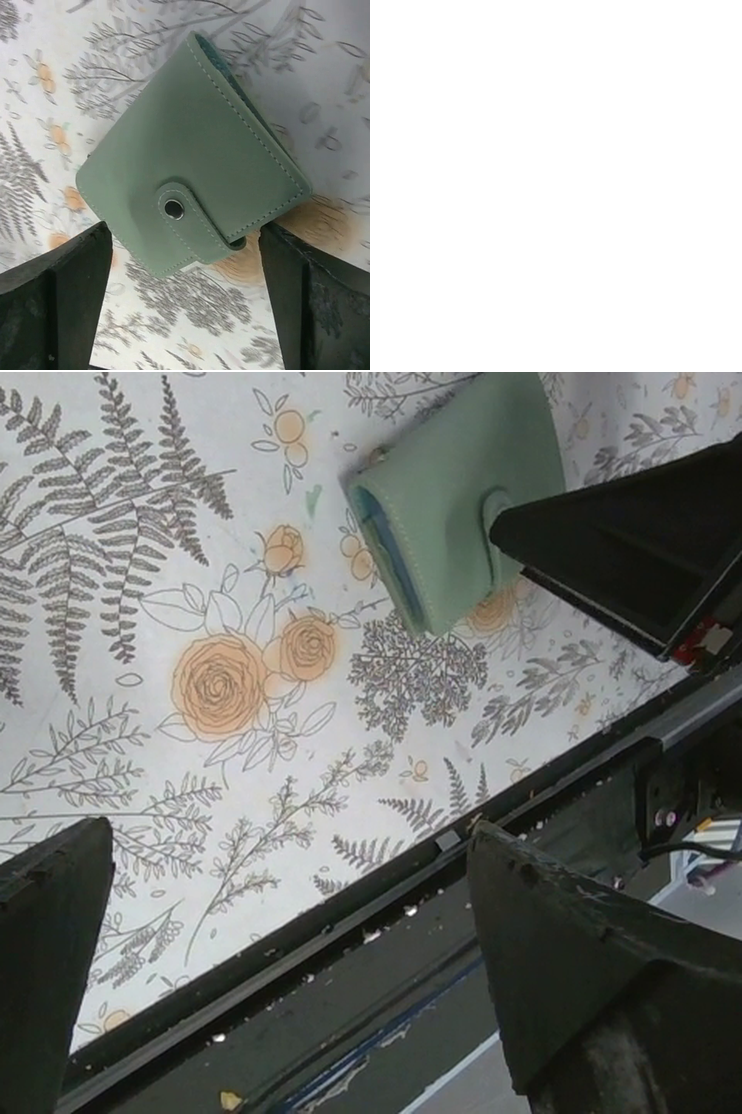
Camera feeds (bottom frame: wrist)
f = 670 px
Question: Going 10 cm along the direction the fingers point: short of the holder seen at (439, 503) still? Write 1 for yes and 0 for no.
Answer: 1

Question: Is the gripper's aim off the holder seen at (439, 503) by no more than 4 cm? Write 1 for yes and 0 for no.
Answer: 0

